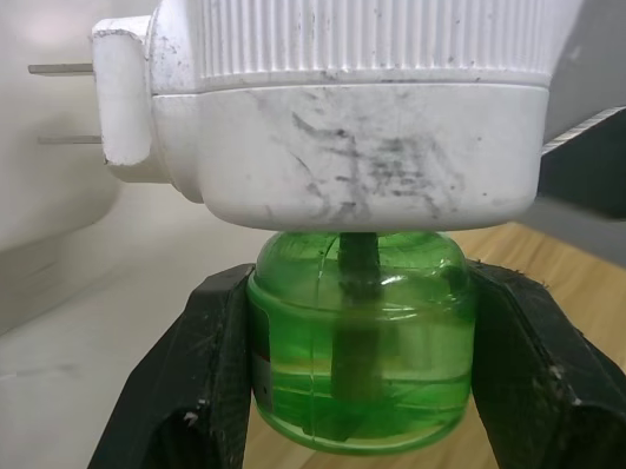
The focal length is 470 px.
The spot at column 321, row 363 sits 7 cm from the camera.
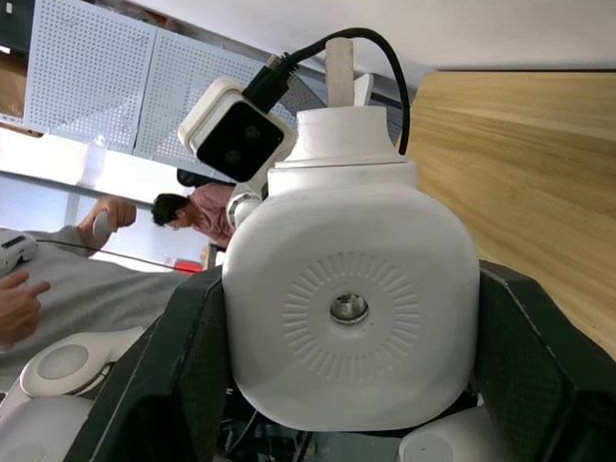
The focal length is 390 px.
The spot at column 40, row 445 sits 26 cm from the camera.
